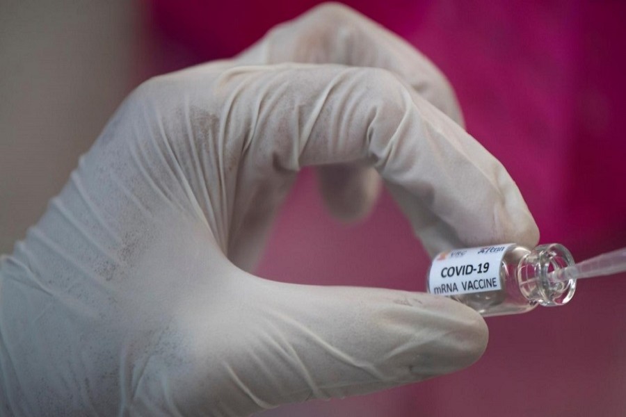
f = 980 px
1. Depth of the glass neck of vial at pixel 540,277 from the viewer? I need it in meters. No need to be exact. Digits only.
0.22
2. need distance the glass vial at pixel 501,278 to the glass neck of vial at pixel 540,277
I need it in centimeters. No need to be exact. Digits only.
1
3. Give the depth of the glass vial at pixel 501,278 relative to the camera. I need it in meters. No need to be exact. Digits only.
0.21
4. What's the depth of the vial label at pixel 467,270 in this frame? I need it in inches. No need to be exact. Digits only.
9
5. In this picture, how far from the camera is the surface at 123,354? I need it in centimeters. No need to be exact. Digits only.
21
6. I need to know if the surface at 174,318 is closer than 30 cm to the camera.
yes
